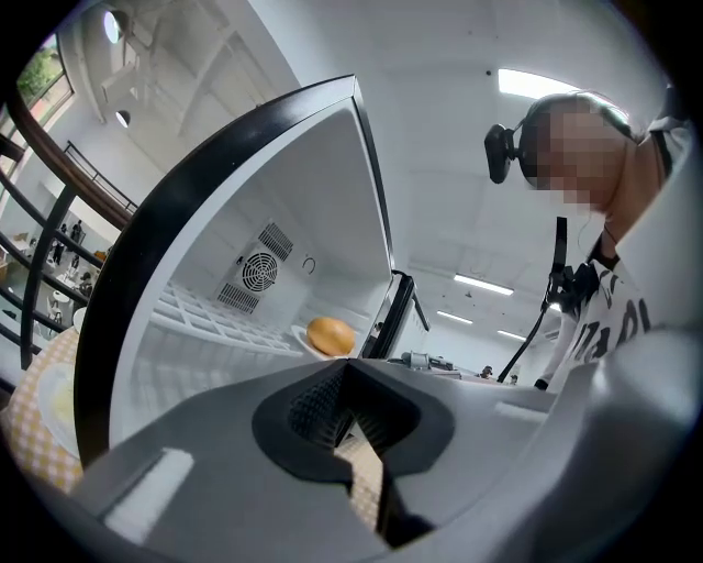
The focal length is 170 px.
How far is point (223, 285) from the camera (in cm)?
25.5
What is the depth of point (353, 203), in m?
0.23
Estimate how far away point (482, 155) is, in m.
1.61
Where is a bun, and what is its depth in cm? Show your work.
Pixel: (331, 334)
Edge pixels: (304, 337), (355, 337)
Apparent span = 355 − 304 = 51 px
Real span ≈ 10.2 cm
Depth = focal length × real span / apparent span = 170 × 10.2 / 51 = 34.0 cm
